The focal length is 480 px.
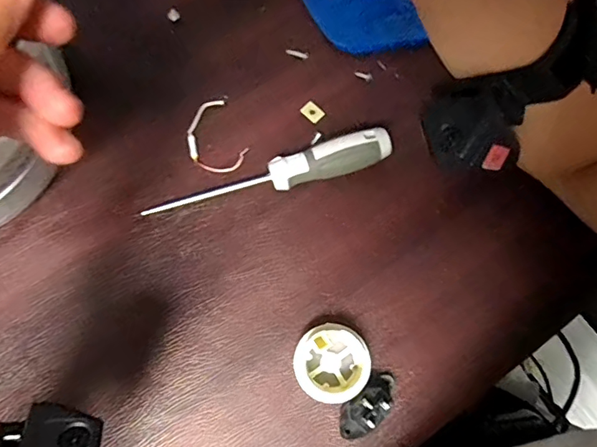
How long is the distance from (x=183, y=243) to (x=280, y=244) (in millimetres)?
69

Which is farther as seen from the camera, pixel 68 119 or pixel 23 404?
pixel 23 404

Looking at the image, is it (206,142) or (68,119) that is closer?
(68,119)

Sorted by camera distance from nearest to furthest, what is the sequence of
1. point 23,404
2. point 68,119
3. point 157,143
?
point 68,119 → point 23,404 → point 157,143

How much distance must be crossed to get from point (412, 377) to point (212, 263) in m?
0.16

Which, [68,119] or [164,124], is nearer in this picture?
[68,119]

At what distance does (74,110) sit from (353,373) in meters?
0.24

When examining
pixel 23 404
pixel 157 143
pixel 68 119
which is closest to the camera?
pixel 68 119

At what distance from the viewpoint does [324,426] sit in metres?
0.31

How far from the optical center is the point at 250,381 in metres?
0.32

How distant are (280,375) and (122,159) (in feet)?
0.64

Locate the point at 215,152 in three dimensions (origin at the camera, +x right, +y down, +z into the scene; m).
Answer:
(-0.061, -0.053, 0.357)

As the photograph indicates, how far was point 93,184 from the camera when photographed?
13.85 inches

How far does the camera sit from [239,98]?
1.222 feet

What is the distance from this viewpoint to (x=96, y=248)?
0.34 meters

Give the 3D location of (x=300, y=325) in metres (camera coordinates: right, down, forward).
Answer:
(0.001, 0.070, 0.328)

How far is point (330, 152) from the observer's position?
33.5 cm

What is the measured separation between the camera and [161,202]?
350mm

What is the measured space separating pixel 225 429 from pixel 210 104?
230 mm

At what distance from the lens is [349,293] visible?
33.5cm

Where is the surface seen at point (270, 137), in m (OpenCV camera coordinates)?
(-0.021, -0.065, 0.364)

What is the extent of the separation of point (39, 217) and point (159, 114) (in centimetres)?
11.4

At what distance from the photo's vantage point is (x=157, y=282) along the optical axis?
334mm
